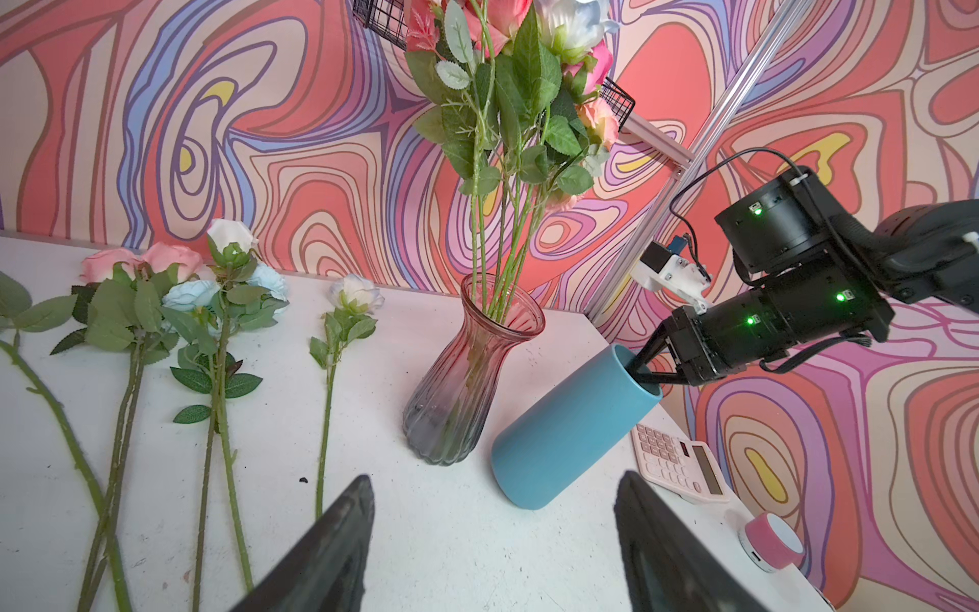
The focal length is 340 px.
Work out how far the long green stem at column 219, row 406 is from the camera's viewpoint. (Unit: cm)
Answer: Roughly 35.7 cm from the viewpoint.
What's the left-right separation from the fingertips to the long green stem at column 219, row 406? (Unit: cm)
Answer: From here, 28.4 cm to the left.
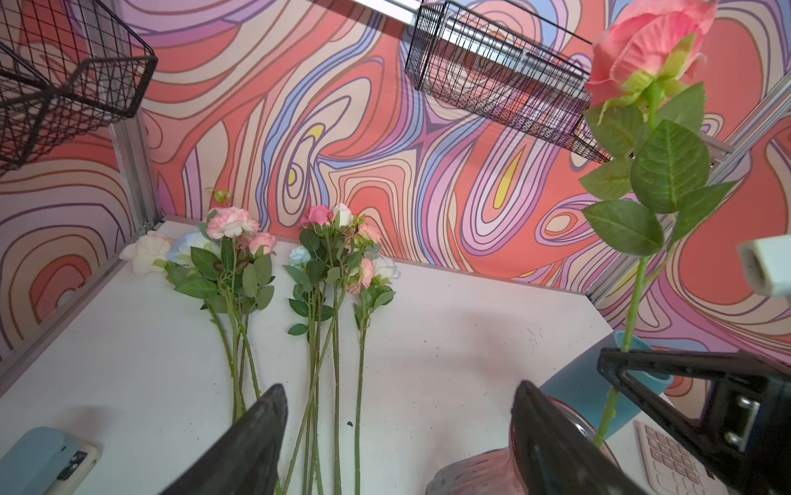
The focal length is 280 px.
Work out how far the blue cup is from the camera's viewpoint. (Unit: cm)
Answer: Roughly 38.9 cm from the viewpoint.
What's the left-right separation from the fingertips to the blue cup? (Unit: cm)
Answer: From here, 25.1 cm to the right.
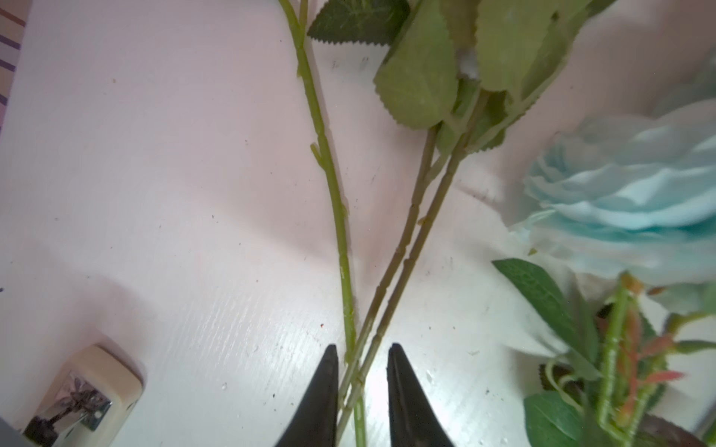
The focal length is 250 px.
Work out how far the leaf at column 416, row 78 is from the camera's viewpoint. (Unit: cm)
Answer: Roughly 8.3 cm from the viewpoint.
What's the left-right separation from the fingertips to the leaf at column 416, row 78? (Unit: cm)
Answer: From here, 1.9 cm to the right.
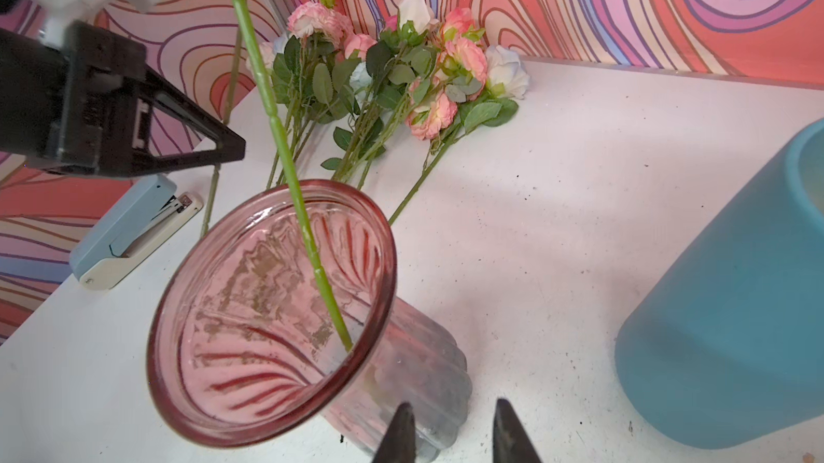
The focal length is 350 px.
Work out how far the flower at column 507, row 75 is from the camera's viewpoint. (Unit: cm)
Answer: Roughly 46.3 cm from the viewpoint.
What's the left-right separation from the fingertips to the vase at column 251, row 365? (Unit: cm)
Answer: From here, 8.5 cm to the left.
